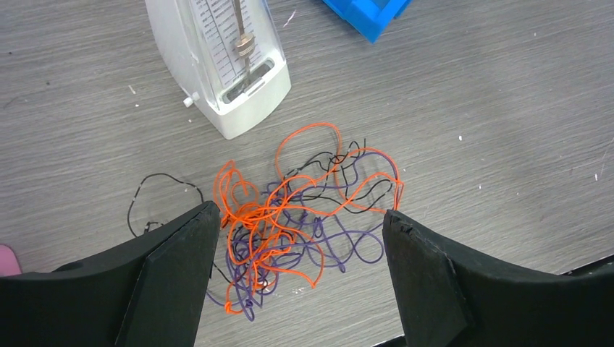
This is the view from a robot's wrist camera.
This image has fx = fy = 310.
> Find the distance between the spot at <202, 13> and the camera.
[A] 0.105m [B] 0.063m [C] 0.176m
[C]
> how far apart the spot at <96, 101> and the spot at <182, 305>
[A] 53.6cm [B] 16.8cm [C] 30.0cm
[C]
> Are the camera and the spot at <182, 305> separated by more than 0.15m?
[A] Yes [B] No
[B]
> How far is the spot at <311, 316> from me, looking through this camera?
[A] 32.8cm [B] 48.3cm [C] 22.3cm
[A]
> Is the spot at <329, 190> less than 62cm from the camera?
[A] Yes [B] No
[A]
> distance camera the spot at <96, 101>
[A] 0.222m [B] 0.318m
[B]
